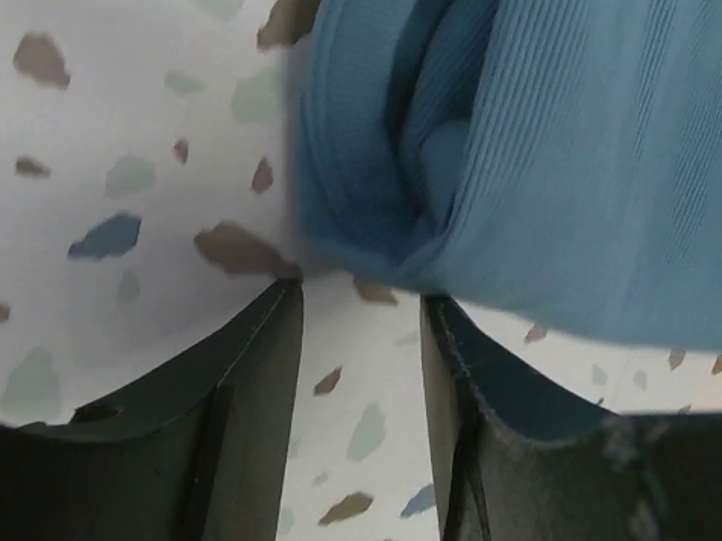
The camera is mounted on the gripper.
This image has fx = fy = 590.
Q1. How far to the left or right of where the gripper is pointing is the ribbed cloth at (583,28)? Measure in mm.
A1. Looks like 55 mm right.

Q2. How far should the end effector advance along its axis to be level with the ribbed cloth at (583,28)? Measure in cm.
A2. Approximately 4.5 cm.

